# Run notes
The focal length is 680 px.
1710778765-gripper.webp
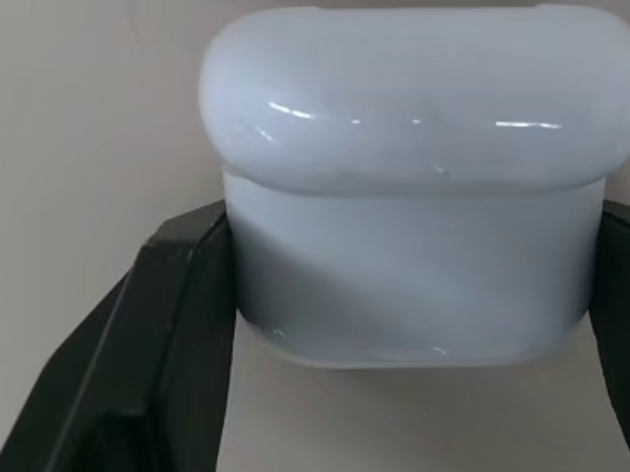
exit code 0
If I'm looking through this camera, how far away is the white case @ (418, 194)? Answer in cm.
7.5 centimetres from the camera.

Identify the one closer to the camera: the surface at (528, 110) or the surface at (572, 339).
Closer: the surface at (528, 110)

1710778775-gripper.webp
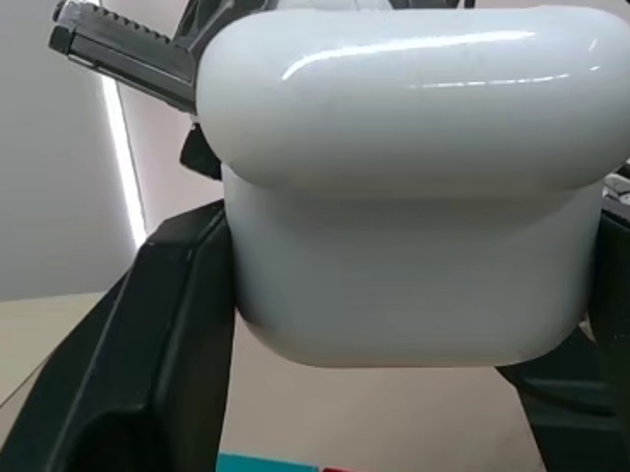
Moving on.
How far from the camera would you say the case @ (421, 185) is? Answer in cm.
7.7 centimetres or so.

